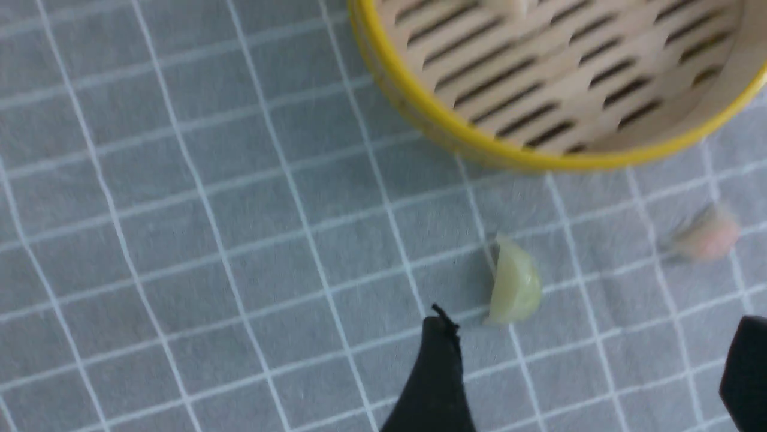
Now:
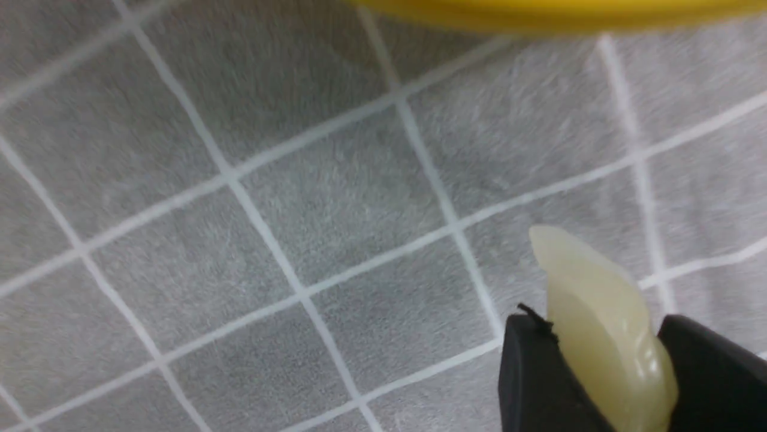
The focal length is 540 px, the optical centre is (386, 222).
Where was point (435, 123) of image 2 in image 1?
[485, 202]
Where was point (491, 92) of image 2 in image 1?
[508, 191]
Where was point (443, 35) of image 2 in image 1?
[491, 168]
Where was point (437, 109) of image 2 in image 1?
[486, 196]
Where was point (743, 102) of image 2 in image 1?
[607, 204]
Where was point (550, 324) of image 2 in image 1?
on the gripper
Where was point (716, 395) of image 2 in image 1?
on the gripper
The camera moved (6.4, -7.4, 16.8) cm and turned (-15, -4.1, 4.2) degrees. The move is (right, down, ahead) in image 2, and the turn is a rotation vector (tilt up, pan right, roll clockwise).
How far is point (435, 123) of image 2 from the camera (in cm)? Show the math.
Same point in image 1: (485, 202)
Lens distortion: small
Corrected for the turn = (485, 202) rotated by (15, 4.1, -4.2) degrees = (524, 45)
Shift in x = 524 - 435 = 89 px
Pixels from centre = 524 - 386 = 138 px
Depth = (focal length * move right - pixels from centre * move ahead) / shift = (540 * 6.4 - 138 * 16.8) / 89 = (3456 - 2318.4) / 89 = 1137.6 / 89 = 12.8 cm
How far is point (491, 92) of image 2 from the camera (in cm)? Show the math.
Same point in image 1: (508, 191)
Lens distortion: small
Corrected for the turn = (508, 191) rotated by (15, 4.1, -4.2) degrees = (549, 30)
Shift in y = 30 - 92 = -62 px
Pixels from centre = 30 - 222 = -192 px
Depth = (focal length * move down - pixels from centre * move ahead) / shift = (540 * (-7.4) - (-192) * 16.8) / (-62) = (-3996 - (-3225.6)) / (-62) = -770.4 / (-62) = 12.4 cm
